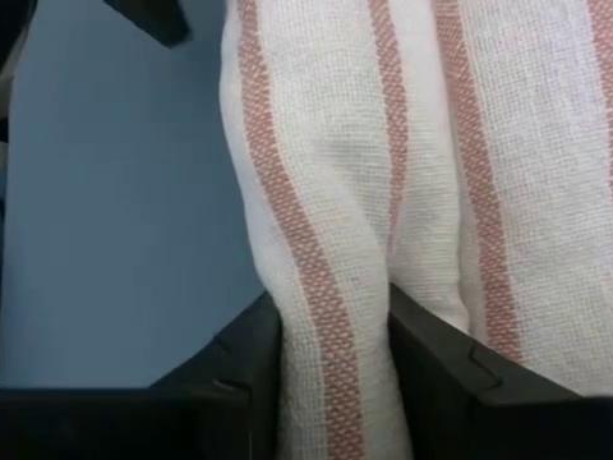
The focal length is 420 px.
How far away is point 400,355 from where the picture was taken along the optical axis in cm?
8.6

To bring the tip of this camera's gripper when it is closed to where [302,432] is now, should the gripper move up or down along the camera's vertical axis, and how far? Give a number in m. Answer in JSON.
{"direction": "down", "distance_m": 0.024}

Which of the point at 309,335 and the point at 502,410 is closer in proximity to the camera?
the point at 502,410

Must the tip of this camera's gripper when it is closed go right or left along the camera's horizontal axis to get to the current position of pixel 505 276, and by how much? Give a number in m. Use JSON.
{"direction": "right", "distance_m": 0.045}

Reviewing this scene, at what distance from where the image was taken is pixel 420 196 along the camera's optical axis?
0.108 m

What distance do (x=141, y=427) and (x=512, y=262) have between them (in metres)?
0.103

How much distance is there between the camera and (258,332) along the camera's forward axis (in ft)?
0.251

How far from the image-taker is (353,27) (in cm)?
10.6

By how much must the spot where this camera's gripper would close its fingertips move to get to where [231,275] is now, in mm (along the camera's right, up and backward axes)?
(-31, 5, -18)

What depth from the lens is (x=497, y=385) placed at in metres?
0.061

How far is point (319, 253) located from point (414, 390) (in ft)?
0.111

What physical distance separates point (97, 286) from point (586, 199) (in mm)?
156

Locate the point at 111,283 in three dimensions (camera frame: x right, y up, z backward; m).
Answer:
(-0.069, -0.019, -0.145)

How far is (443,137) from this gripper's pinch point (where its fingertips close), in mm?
53

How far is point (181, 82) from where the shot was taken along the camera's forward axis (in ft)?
0.477

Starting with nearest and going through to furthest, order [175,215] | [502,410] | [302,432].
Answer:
[502,410]
[302,432]
[175,215]

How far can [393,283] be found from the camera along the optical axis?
0.106 m

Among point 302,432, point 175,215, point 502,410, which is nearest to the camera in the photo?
point 502,410

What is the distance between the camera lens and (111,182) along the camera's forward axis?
151 mm

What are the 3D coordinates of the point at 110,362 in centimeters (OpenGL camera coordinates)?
(-6.8, -4.6, -14.1)

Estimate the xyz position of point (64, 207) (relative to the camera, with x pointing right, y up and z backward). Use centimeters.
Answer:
(-9.6, 0.9, -16.0)

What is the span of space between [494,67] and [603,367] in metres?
0.082

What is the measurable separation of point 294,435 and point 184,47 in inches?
5.18

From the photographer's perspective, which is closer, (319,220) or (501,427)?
(501,427)

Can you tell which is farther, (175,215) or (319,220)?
(175,215)

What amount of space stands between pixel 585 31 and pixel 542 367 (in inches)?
3.50

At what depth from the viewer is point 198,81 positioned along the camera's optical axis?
0.469 feet
